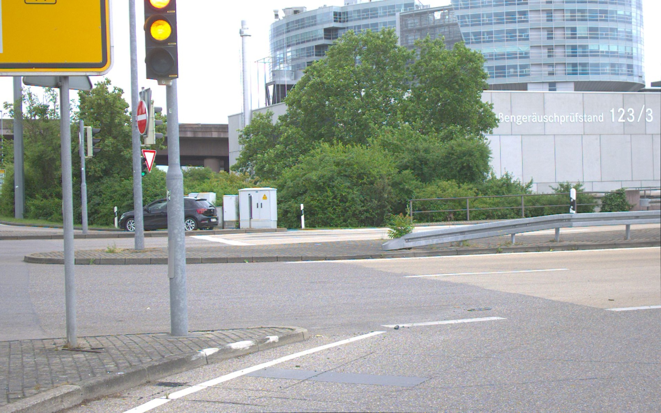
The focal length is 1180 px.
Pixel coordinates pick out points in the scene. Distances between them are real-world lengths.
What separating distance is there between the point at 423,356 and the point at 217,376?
6.92 ft

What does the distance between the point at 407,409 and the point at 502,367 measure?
85.3 inches

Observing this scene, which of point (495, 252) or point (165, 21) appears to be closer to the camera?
point (165, 21)

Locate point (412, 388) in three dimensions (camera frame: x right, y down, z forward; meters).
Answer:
(0.64, 1.40, 8.90)

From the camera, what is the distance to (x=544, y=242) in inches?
1080

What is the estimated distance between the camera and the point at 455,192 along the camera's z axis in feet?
166

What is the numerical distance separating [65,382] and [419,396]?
2.55 meters

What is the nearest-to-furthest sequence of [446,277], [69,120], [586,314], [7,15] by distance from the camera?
[7,15] < [586,314] < [446,277] < [69,120]

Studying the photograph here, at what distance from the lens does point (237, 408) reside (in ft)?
25.9

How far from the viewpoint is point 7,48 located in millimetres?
10013

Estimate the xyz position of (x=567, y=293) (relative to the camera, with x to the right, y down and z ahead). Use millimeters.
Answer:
(3337, 1261, 16452)

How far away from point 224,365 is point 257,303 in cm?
573

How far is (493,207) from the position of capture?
50.5 meters

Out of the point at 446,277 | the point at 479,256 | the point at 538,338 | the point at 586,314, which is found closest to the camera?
the point at 538,338

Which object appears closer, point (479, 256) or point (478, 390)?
point (478, 390)

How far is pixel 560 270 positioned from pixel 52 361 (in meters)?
12.6

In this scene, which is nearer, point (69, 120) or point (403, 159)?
point (403, 159)

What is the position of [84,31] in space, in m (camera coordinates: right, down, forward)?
(-2.11, -1.47, 10.22)

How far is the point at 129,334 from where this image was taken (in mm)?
12561

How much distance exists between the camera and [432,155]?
53.6 metres

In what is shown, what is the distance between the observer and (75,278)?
1980 cm

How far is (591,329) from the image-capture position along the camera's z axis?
12494mm

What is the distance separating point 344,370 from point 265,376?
29.2 inches
